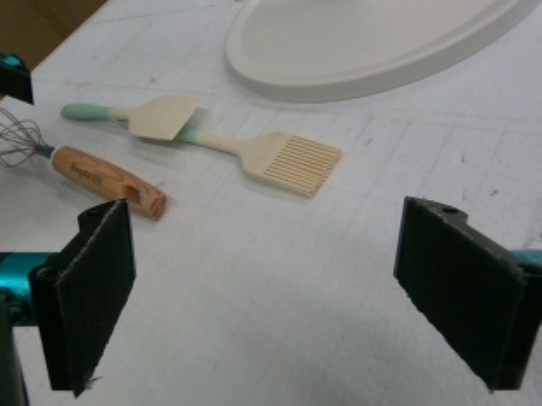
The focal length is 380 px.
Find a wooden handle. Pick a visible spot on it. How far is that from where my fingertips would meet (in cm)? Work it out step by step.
Where the fingertips would meet: pixel (255, 234), depth ≈ 11.2 cm
Wooden handle: pixel (111, 182), depth ≈ 23.2 cm
Ahead = object depth − fingertip depth = 23.2 − 11.2 = 12.0 cm
Right of the fingertips ≈ -8.0 cm
Down from the fingertips ≈ -2.4 cm
Straight-line distance = √(ahead² + right² + down²) = √(12.0² + (-8.0)² + (-2.4)²) = 14.6 cm
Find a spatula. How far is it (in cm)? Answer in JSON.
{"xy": [156, 120], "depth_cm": 26.0}
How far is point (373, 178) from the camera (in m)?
0.168
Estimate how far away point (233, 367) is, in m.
0.145
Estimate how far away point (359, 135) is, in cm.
18.8
